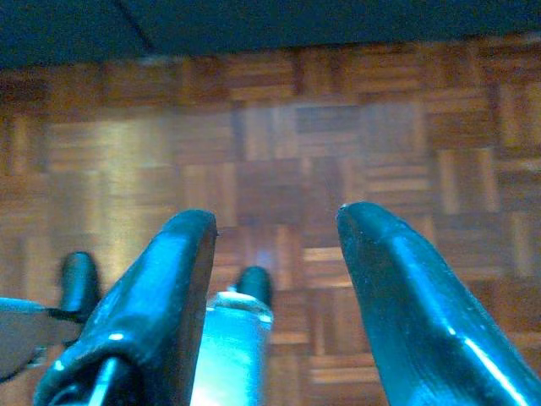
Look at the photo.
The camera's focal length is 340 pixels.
**Question:** I want to know how far the point at (467, 199) is from the point at (129, 198). Report lengths in centimeters.
**Answer:** 67.5

**Question:** Can you tell how far the point at (355, 163) is from the camera? Report lengths in centimeters.
**Answer:** 68.4

**Question:** I want the one farther from the camera, the point at (129, 198) or the point at (406, 229).
**Answer:** point at (129, 198)

**Question:** From the camera, how far is the point at (219, 156)? Report lengths in centimeters.
**Answer:** 69.5

**Question:** What's the spatial distance between the point at (309, 364) and the point at (219, 156)? Report lengths in centimeters.
**Answer:** 44.6

**Question:** How far back from the lens is the point at (215, 194)? Report lengths in centimeters.
**Answer:** 69.2

